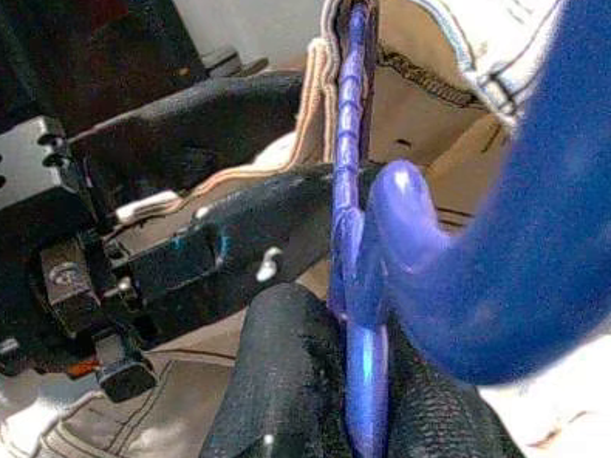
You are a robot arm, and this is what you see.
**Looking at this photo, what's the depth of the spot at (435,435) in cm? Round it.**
about 6 cm

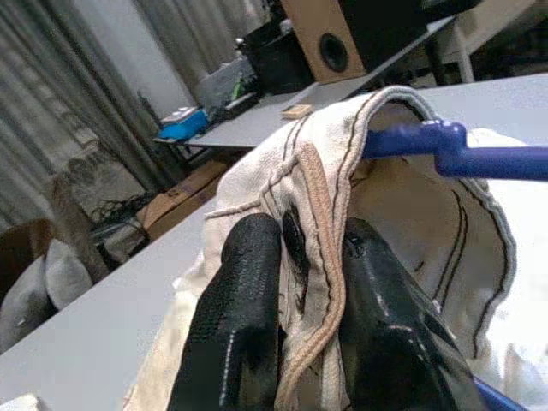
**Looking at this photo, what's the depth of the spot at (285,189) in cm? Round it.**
about 9 cm

